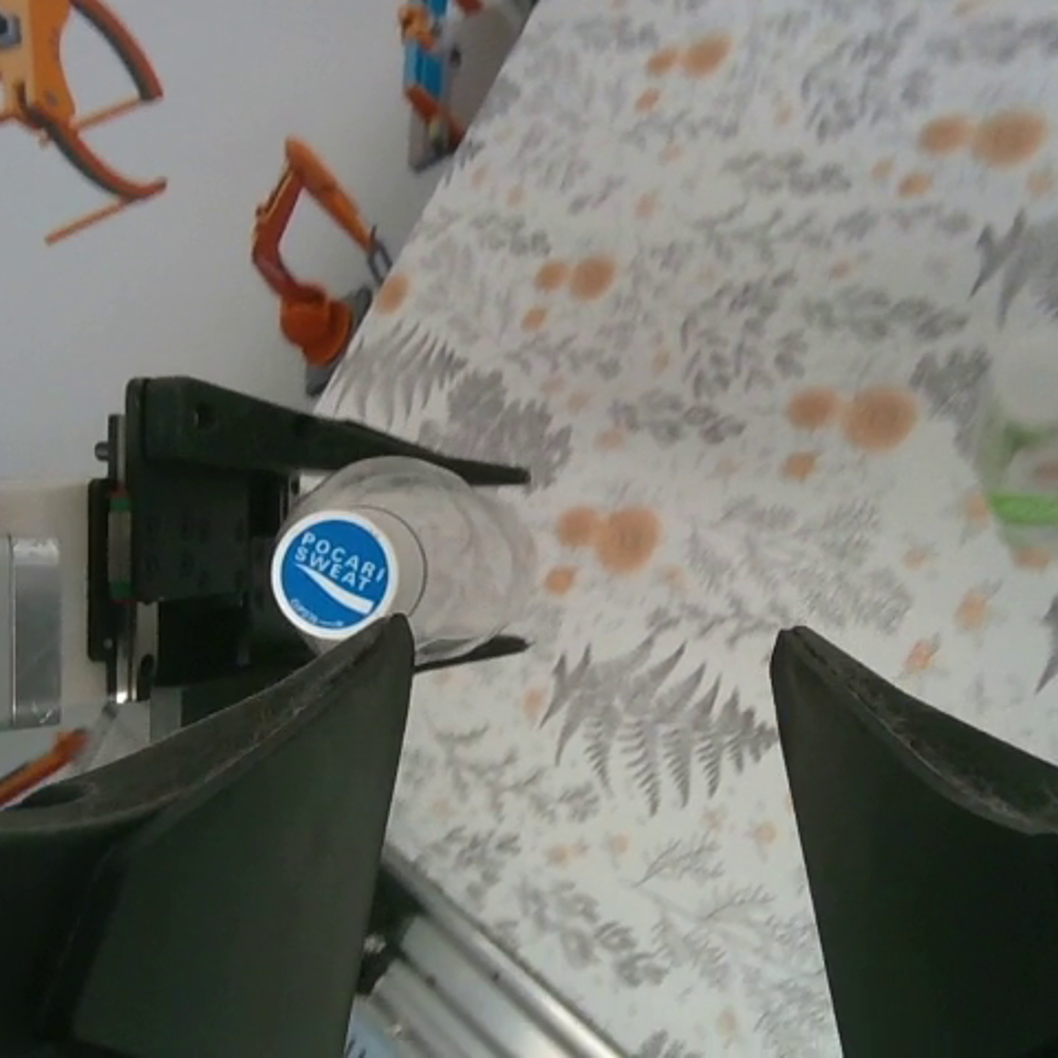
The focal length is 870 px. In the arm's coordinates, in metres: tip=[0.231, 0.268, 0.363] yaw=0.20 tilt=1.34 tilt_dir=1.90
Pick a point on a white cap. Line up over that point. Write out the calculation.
White cap: at (1039, 380)
Going straight down, the gripper lands at: (934, 827)
Error right in the picture ~ 0.084 m
Error up in the picture ~ 0.137 m
Picture right, in the arm's axes = (cos(yaw), sin(yaw)) = (cos(0.20), sin(0.20)) = (0.980, 0.199)
Picture up, in the arm's axes = (-sin(yaw), cos(yaw)) = (-0.199, 0.980)
Move = error right * picture right + error up * picture up = 0.084 * (0.980, 0.199) + 0.137 * (-0.199, 0.980) = (0.055, 0.151) m
Goal = tip + move = (0.231, 0.268) + (0.055, 0.151) = (0.286, 0.419) m
Length of the move = sqrt(0.055**2 + 0.151**2) = 0.161 m
Already lined up (within 0.02 m)? 0.161 >= 0.02, so no
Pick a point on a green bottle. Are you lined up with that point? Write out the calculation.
Green bottle: at (1052, 463)
Going straight down, the gripper lands at: (934, 827)
Error right in the picture ~ 0.083 m
Error up in the picture ~ 0.119 m
Picture right, in the arm's axes = (cos(yaw), sin(yaw)) = (cos(0.20), sin(0.20)) = (0.980, 0.199)
Picture up, in the arm's axes = (-sin(yaw), cos(yaw)) = (-0.199, 0.980)
Move = error right * picture right + error up * picture up = 0.083 * (0.980, 0.199) + 0.119 * (-0.199, 0.980) = (0.058, 0.133) m
Goal = tip + move = (0.231, 0.268) + (0.058, 0.133) = (0.289, 0.401) m
Length of the move = sqrt(0.058**2 + 0.133**2) = 0.145 m
Lined up (within 0.02 m)? 0.145 >= 0.02, so no
